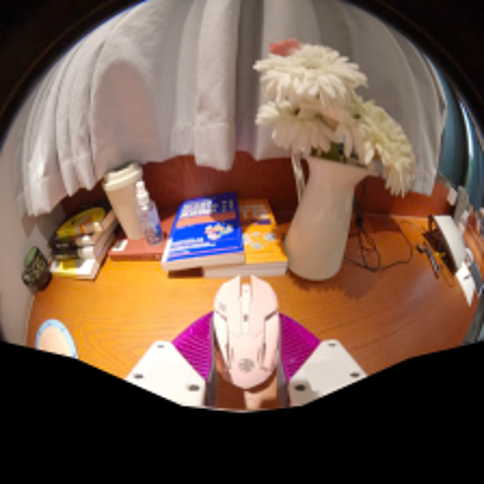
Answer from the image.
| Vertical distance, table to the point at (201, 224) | 0.055 m |
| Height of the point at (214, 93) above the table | 0.294 m |
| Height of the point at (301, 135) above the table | 0.244 m |
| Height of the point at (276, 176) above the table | 0.103 m |
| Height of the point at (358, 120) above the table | 0.278 m |
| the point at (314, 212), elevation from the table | 0.126 m |
